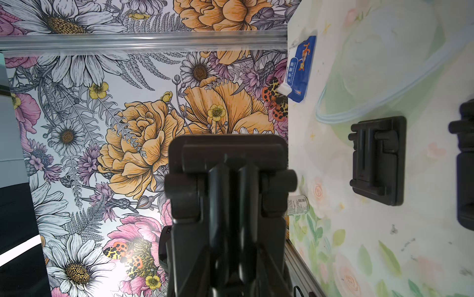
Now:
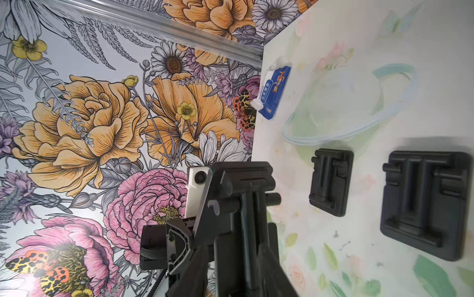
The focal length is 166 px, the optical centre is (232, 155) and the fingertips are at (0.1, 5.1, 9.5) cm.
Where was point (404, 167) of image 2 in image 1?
out of view
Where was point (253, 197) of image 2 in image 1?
[231, 173]
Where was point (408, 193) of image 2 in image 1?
out of view
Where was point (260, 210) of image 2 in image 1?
[245, 191]
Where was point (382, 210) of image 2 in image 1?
[457, 191]
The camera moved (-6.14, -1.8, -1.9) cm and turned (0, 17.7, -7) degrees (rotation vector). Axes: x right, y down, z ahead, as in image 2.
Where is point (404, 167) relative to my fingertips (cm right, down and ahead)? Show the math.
In image 1: out of view, so can't triangulate
Depth ≈ 21.6 cm
Right of the camera = (x - centre x) · depth / focal length = (404 - 232) · 21.6 / 166 = 22.4 cm
Down from the camera = (y - centre y) · depth / focal length = (167 - 155) · 21.6 / 166 = 1.6 cm
From the fingertips = (right, down, depth) - fingertips = (22.4, 1.6, 21.6) - (0.1, 5.1, 9.5) = (22.3, -3.5, 12.1) cm
If I closed now, would that point be between the fingertips? no
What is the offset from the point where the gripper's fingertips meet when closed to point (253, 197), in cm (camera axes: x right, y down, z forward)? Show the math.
In image 1: (231, 173)
Lens distortion: small
With the camera's turn undone = (231, 173) rotated by (0, -17.7, 7) degrees = (176, 170)
Disparity in x = 176 - 253 = -77 px
Pixels from centre = 176 - 232 = -56 px
Depth = (focal length · move right - pixels from centre · move ahead) / disparity = (166 · (-6.14) - (-56) · (-1.9)) / (-77) = (-1019.24 - 106.4) / (-77) = -1125.64 / (-77) = 14.6 cm
Right of the camera ≈ 1.8 cm
Down from the camera ≈ 3.5 cm
From the fingertips = (right, down, depth) - fingertips = (1.8, 3.5, 14.6) - (0.1, 5.1, 9.5) = (1.7, -1.6, 5.1) cm
If I closed now, would that point be between the fingertips? no
